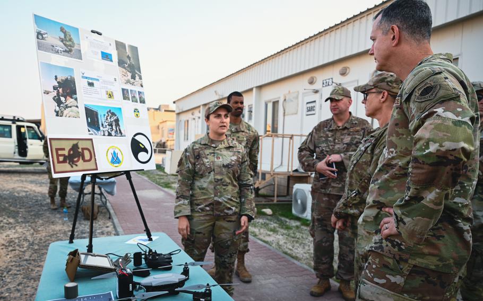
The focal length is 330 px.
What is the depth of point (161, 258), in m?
2.34
